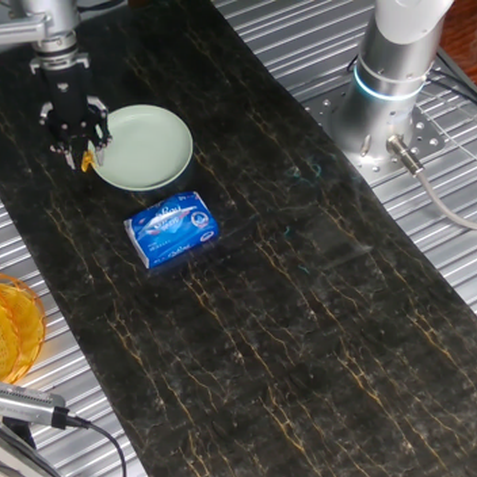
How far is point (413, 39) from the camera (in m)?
0.96
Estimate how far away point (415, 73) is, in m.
1.03
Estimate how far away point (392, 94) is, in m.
1.07
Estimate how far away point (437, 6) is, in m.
0.88
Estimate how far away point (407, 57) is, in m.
0.99
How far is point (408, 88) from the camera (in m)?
1.06
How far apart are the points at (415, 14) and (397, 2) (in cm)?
3.1
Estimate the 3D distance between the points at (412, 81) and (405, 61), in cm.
5.7
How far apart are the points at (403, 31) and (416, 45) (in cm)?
3.6
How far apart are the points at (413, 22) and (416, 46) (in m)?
0.06
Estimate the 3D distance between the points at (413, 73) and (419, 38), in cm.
8.2
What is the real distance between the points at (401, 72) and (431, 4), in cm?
15.0
